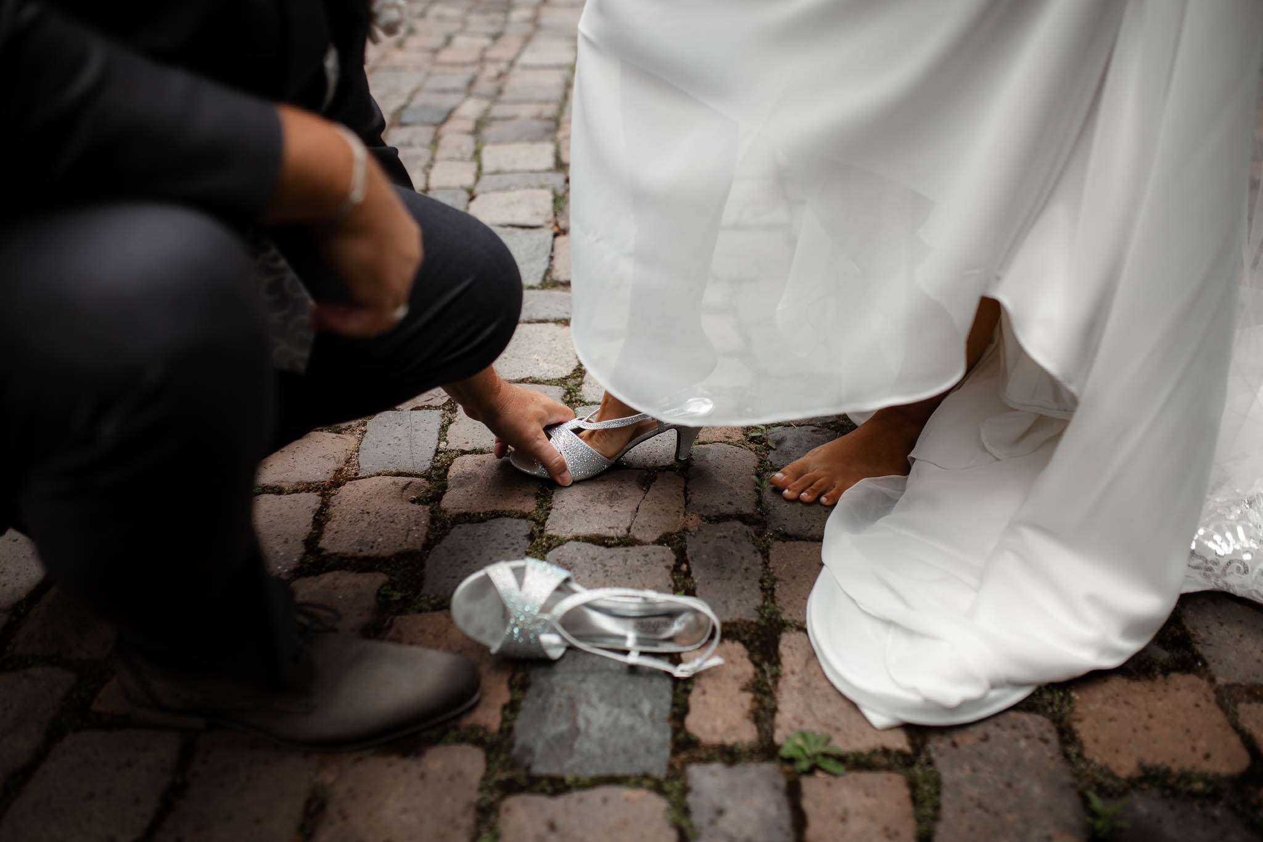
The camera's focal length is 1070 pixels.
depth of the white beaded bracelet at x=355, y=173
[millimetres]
roughly 723 millimetres
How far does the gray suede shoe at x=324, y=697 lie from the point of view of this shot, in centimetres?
roughly 87.5 centimetres
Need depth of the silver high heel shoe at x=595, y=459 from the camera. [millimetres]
roughly 1167 millimetres
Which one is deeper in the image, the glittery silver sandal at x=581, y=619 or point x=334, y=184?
the glittery silver sandal at x=581, y=619
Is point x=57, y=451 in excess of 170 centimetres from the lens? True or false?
false
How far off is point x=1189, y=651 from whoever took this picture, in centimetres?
roughly 95.4 centimetres
